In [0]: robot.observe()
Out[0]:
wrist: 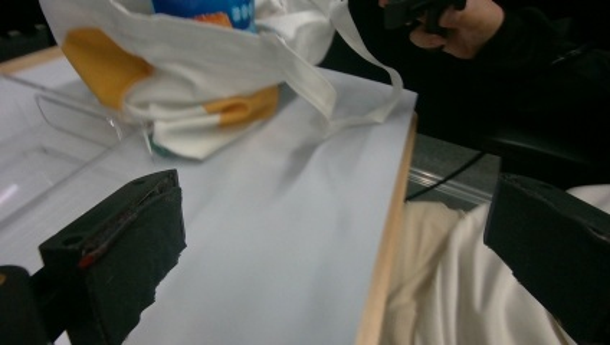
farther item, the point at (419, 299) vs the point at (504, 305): point at (419, 299)
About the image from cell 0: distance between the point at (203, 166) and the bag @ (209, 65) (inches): 3.9
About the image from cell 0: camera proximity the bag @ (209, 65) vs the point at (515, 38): bag @ (209, 65)
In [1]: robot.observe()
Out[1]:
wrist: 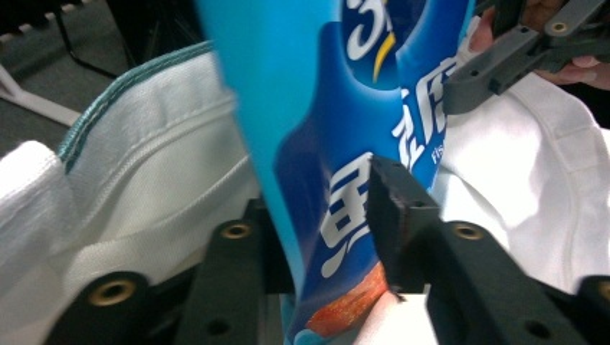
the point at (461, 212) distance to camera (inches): 7.8
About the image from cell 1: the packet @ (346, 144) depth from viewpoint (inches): 3.6
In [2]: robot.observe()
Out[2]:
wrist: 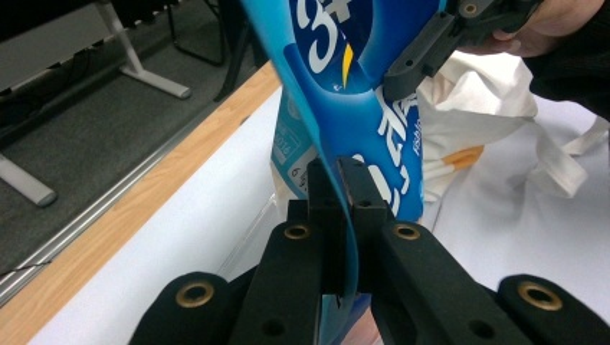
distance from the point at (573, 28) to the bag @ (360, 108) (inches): 8.1
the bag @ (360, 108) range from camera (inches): 4.5
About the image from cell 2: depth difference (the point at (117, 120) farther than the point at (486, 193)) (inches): 42.9
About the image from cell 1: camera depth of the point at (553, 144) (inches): 8.2
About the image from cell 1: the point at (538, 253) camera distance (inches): 7.4
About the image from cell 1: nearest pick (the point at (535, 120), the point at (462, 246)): point at (462, 246)
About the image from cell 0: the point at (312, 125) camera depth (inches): 15.6
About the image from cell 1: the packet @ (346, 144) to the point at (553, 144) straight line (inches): 7.7
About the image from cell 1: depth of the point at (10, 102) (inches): 51.3
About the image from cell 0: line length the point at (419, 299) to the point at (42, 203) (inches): 12.0
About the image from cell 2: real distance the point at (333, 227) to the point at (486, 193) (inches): 15.5
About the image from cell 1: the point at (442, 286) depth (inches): 2.5
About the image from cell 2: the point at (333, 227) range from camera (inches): 3.2
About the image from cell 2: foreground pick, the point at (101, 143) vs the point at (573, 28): point at (573, 28)
